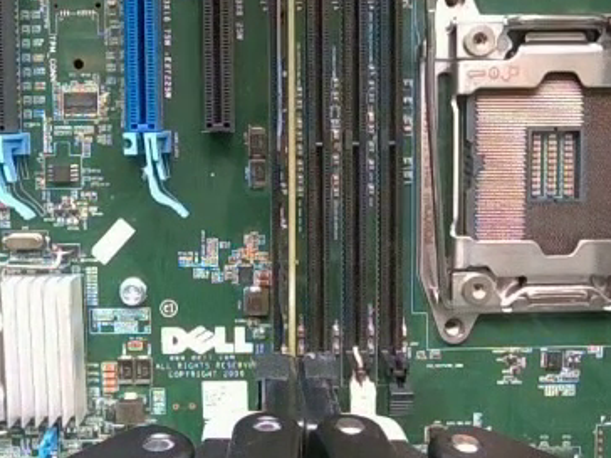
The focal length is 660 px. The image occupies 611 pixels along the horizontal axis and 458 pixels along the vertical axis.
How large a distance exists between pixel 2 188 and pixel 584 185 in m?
0.163

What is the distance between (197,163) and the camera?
0.188 meters

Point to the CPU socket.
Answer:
(556,163)

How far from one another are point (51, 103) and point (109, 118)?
0.017 meters

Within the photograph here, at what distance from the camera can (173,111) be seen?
0.185m

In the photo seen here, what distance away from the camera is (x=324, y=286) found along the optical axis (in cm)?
19.2

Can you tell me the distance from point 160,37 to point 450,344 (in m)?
0.123

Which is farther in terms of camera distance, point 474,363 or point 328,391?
point 474,363

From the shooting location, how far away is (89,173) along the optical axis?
0.186 metres

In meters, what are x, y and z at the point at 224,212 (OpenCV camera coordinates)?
(-0.024, -0.005, 0.191)

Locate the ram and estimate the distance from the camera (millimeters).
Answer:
(292, 94), 183 millimeters

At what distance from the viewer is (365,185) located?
0.190m

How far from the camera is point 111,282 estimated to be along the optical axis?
7.51 inches

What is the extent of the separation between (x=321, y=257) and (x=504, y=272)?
0.052 meters

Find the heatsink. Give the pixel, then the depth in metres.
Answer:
[2,348], 0.184 metres

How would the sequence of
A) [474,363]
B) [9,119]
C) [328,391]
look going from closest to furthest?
[328,391]
[9,119]
[474,363]

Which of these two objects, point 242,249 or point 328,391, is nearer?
point 328,391

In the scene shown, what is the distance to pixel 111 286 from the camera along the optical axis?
0.191 metres

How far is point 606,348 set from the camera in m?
0.205

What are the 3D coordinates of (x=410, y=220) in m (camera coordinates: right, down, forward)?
(0.030, -0.003, 0.194)
